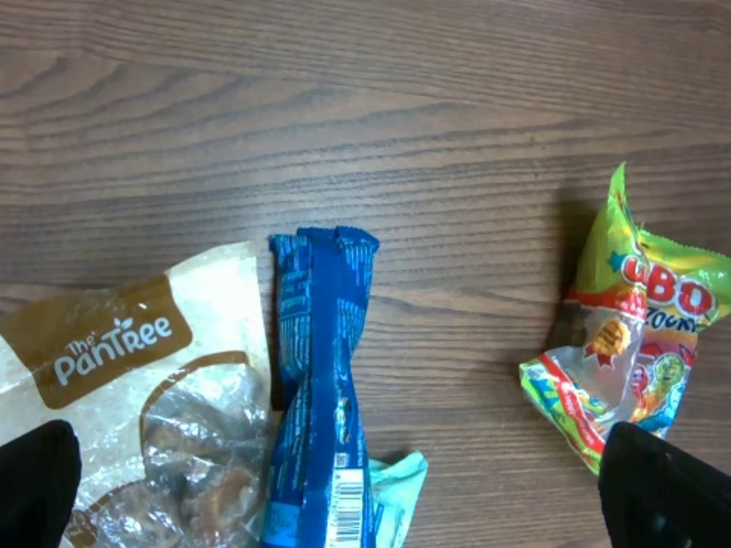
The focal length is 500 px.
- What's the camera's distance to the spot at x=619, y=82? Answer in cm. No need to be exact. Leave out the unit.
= 36
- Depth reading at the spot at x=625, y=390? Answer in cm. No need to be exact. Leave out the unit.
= 29
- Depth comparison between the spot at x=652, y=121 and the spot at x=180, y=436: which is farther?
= spot at x=652, y=121
